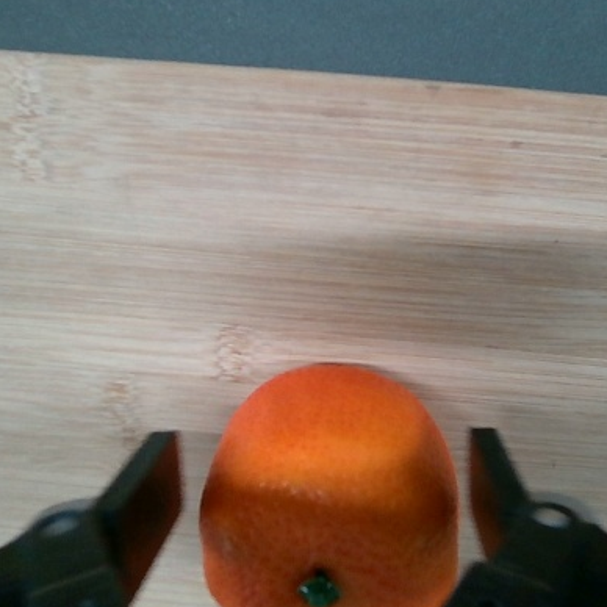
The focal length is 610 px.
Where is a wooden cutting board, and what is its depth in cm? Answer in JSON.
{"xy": [376, 243], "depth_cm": 17.2}
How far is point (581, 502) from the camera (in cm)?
18.8
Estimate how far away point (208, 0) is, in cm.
17.0
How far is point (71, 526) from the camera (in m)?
0.11
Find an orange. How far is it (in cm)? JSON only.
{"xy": [329, 493], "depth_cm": 13.5}
